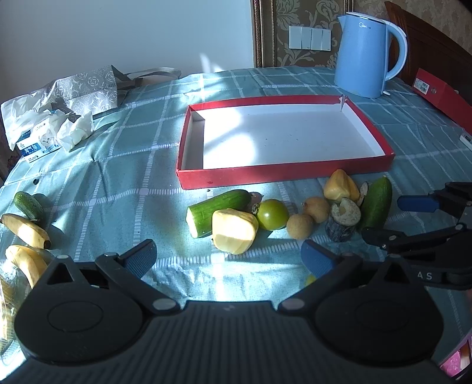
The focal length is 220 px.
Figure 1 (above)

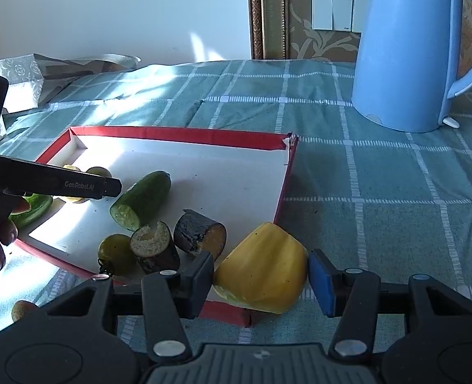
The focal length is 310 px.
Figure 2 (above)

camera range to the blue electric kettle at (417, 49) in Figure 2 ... 30.4 centimetres
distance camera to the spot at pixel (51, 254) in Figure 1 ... 21.5 centimetres
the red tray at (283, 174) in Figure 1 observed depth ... 27.0 centimetres
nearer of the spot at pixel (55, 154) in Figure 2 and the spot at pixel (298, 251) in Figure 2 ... the spot at pixel (298, 251) in Figure 2
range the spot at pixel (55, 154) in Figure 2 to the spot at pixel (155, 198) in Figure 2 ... 20.0 centimetres
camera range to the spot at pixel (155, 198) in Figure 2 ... 28.7 centimetres
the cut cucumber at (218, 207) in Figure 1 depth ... 22.2 centimetres
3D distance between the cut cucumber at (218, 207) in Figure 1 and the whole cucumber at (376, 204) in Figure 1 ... 16.5 centimetres
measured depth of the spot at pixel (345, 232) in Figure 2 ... 26.0 centimetres
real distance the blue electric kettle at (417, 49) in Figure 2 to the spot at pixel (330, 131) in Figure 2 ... 15.9 centimetres
